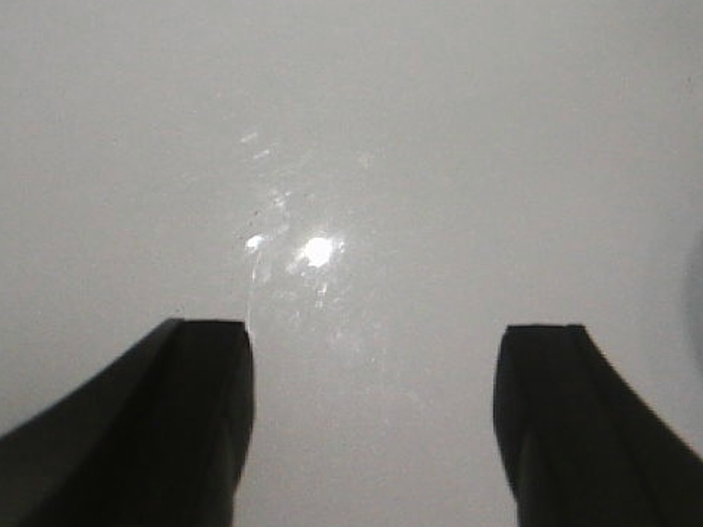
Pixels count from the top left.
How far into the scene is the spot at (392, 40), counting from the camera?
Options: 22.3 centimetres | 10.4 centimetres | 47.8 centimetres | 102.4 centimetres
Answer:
47.8 centimetres
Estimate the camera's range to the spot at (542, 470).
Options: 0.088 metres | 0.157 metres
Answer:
0.088 metres
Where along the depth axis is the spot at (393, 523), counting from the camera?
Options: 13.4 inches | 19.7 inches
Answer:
13.4 inches
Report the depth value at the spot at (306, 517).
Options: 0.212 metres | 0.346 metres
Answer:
0.346 metres
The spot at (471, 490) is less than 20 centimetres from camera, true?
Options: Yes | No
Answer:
No
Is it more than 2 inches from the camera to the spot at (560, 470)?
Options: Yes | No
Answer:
Yes
